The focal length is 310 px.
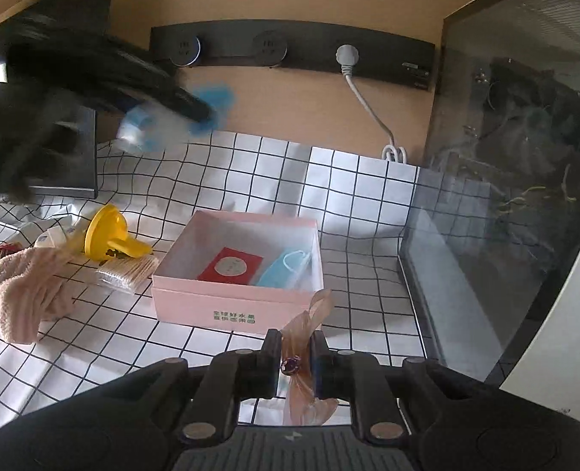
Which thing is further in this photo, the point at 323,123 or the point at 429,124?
the point at 323,123

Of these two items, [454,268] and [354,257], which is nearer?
[454,268]

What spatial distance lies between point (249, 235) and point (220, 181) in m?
0.124

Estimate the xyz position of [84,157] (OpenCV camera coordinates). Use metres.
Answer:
(-0.345, -0.140, 0.454)

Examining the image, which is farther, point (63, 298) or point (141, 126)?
point (63, 298)

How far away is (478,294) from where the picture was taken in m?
0.247

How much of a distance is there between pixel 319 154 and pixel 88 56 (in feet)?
1.456

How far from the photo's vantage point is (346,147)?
21.10 inches

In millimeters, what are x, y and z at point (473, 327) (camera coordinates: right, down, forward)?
(162, 77, 240)

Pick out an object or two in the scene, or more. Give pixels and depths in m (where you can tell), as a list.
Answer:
- black socket strip (288, 56): 0.474 m
- open pink box (228, 303): 0.352 m
- red card (230, 267): 0.481 m
- blue face mask (284, 267): 0.487 m
- glass tank (524, 187)
- black-and-white checked cloth (353, 196): 0.538 m

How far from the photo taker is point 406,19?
41.9 centimetres

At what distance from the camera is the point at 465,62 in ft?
1.068

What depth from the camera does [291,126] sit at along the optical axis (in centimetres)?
53.8

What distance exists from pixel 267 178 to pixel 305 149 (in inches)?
3.27

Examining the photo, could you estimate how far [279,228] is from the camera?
0.521 metres

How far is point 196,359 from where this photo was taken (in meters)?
0.319

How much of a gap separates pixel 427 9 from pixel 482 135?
299mm

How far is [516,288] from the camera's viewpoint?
19.0 cm
